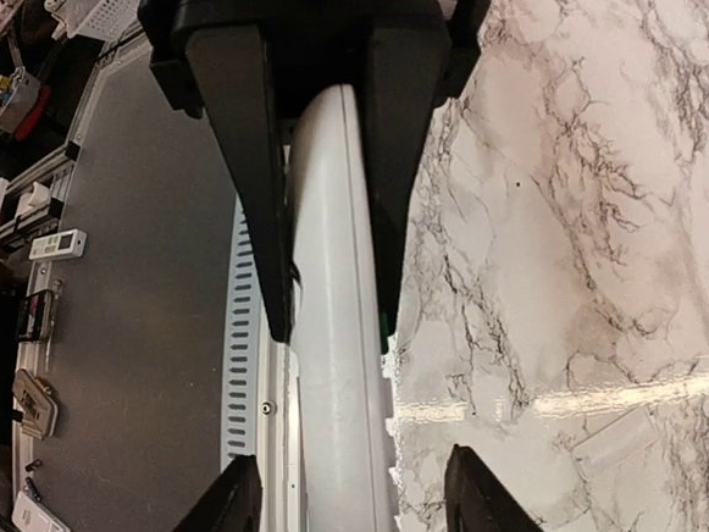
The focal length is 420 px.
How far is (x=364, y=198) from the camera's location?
93mm

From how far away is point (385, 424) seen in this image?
0.081m

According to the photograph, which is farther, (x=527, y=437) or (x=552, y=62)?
(x=552, y=62)

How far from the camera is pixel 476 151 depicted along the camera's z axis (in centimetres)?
32.8

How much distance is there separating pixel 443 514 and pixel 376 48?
28.6cm

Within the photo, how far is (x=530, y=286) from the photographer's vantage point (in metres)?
0.283

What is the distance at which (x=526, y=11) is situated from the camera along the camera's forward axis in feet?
1.152

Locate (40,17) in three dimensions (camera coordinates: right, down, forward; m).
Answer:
(-2.271, -1.802, 2.083)

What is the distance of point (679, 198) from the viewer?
0.832 feet

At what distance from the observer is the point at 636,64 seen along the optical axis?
0.293 m

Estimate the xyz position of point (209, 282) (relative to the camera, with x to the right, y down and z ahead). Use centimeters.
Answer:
(-14.1, 1.6, 39.2)

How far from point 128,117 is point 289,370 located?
18.96 inches

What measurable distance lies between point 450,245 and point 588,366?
0.136 meters

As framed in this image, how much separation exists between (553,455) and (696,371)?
118 mm

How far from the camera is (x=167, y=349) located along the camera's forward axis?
388 millimetres

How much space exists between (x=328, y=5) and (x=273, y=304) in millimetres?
75

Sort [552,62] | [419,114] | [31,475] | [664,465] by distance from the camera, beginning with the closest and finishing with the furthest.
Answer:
[419,114] → [664,465] → [552,62] → [31,475]

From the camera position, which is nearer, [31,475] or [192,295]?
[192,295]

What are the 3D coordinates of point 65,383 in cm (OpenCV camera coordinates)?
(-37.4, 15.4, 44.2)

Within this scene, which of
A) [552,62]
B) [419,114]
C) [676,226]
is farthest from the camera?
[552,62]

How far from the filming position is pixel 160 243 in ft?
1.430

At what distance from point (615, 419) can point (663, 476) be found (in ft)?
0.190

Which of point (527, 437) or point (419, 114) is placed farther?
point (527, 437)
